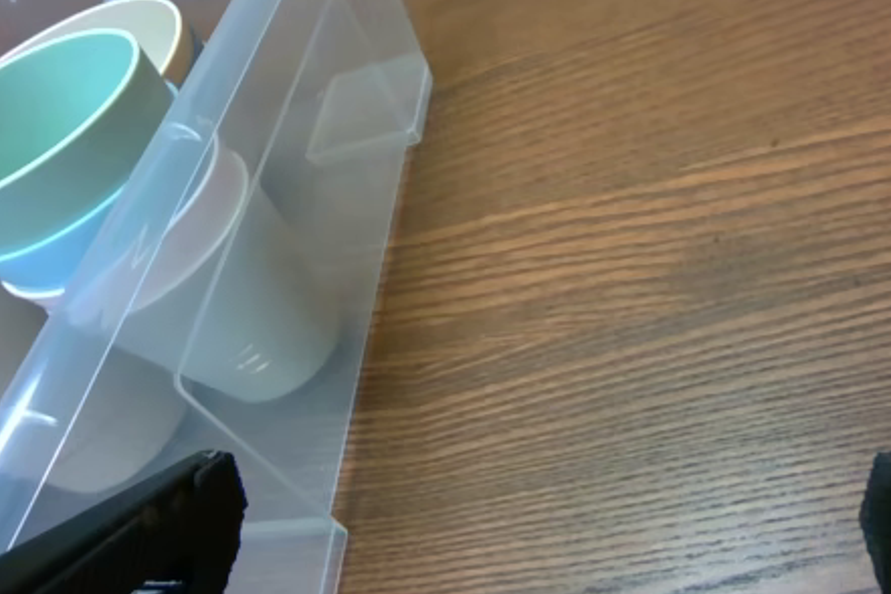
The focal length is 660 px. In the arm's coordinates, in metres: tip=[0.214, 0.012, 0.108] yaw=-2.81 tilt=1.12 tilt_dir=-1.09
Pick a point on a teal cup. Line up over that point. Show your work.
Teal cup: pixel (17, 178)
Where the gripper would land: below the picture
Gap right in the picture ≈ -0.127 m
Gap up in the picture ≈ 0.079 m
Picture right, in the arm's axes = (cos(yaw), sin(yaw)) = (cos(-2.81), sin(-2.81)) = (-0.946, -0.326)
Picture up, in the arm's axes = (-sin(yaw), cos(yaw)) = (0.326, -0.946)
Move = gap right × picture right + gap up × picture up = -0.127 × (-0.946, -0.326) + 0.079 × (0.326, -0.946) = (0.146, -0.033) m
Target = tip + move = (0.214, 0.012) + (0.146, -0.033) = (0.360, -0.021) m
Length of the move = √(0.146² + (-0.033)²) = 0.150 m
Lined up to begin with (within 0.02 m)? 0.150 ≥ 0.02, so no
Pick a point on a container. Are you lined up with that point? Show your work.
Container: pixel (310, 81)
Where the gripper would land: below the picture
Gap right in the picture ≈ -0.100 m
Gap up in the picture ≈ 0.167 m
Picture right, in the arm's axes = (cos(yaw), sin(yaw)) = (cos(-2.81), sin(-2.81)) = (-0.946, -0.326)
Picture up, in the arm's axes = (-sin(yaw), cos(yaw)) = (0.326, -0.946)
Move = gap right × picture right + gap up × picture up = -0.100 × (-0.946, -0.326) + 0.167 × (0.326, -0.946) = (0.149, -0.125) m
Target = tip + move = (0.214, 0.012) + (0.149, -0.125) = (0.363, -0.113) m
Length of the move = √(0.149² + (-0.125)²) = 0.194 m
Lined up (within 0.02 m)? 0.194 ≥ 0.02, so no
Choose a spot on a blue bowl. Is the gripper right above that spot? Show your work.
Blue bowl: pixel (39, 265)
Where the gripper would land: below the picture
Gap right in the picture ≈ -0.141 m
Gap up in the picture ≈ 0.072 m
Picture right, in the arm's axes = (cos(yaw), sin(yaw)) = (cos(-2.81), sin(-2.81)) = (-0.946, -0.326)
Picture up, in the arm's axes = (-sin(yaw), cos(yaw)) = (0.326, -0.946)
Move = gap right × picture right + gap up × picture up = -0.141 × (-0.946, -0.326) + 0.072 × (0.326, -0.946) = (0.157, -0.022) m
Target = tip + move = (0.214, 0.012) + (0.157, -0.022) = (0.371, -0.010) m
Length of the move = √(0.157² + (-0.022)²) = 0.159 m
Lined up (within 0.02 m)? 0.159 ≥ 0.02, so no
